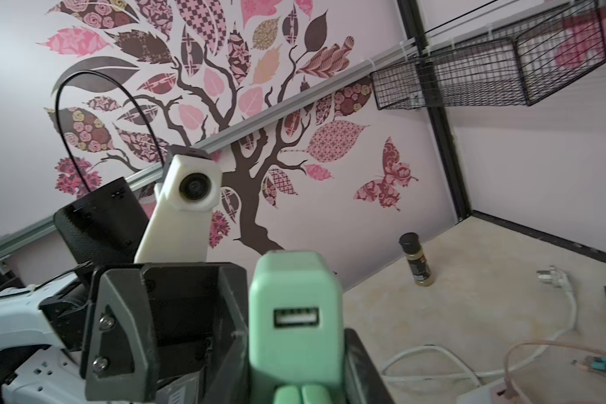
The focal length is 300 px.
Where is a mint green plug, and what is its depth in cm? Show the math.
Position in the image: (295, 290)
Opposite edges: (249, 344), (343, 343)
Size in pixels = √((343 - 249)² + (344 - 343)²) = 94 px
Actual size ≈ 2.5 cm
Distance from the camera = focal length · actual size / size in pixels = 300 · 2.5 / 94 = 8.0 cm
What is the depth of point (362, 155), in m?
0.768
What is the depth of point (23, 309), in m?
0.317
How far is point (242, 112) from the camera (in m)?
0.667
